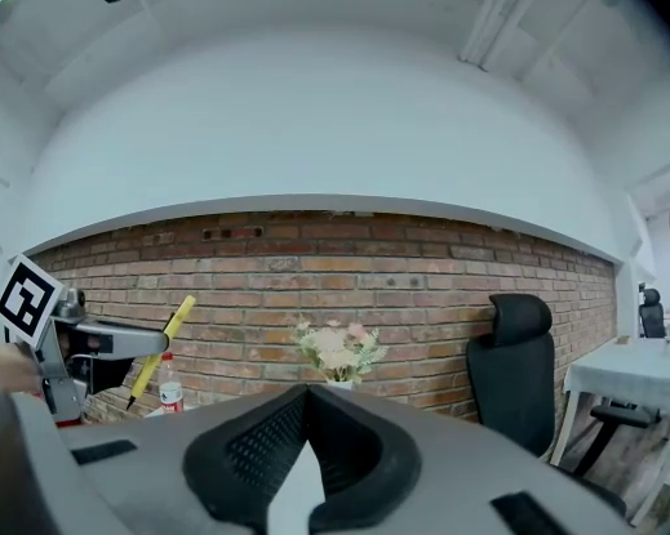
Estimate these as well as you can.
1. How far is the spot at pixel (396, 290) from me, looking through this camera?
24.4 in
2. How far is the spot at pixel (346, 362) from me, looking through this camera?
14.4 in
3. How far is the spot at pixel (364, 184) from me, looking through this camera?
21.2 in
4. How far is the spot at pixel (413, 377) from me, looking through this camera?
22.3 in
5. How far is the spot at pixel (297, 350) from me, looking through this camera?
21.7 in
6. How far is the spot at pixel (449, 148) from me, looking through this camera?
24.2 in
